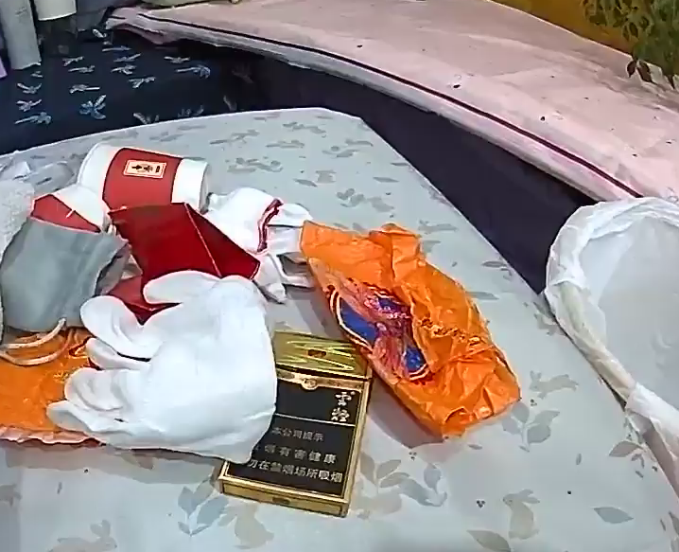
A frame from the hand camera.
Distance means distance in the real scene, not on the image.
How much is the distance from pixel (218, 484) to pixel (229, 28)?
0.735 meters.

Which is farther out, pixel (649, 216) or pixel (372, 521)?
Pixel (649, 216).

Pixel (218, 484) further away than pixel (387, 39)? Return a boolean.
False

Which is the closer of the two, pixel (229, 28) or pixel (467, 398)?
Pixel (467, 398).

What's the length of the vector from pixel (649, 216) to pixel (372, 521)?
0.360 meters.

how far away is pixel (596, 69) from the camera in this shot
0.809 meters.

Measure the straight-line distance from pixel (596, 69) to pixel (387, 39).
0.332 meters.

